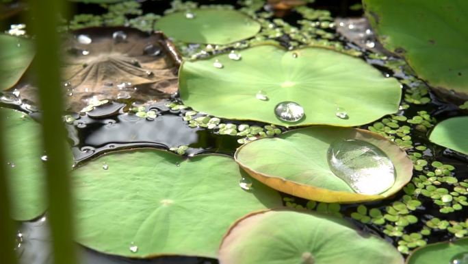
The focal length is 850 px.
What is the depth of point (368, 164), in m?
0.42
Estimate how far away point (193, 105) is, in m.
0.47
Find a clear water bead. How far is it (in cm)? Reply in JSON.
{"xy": [361, 166], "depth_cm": 41.5}
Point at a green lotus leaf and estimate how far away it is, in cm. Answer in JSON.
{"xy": [290, 84], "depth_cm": 47.8}
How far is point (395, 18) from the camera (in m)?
0.50
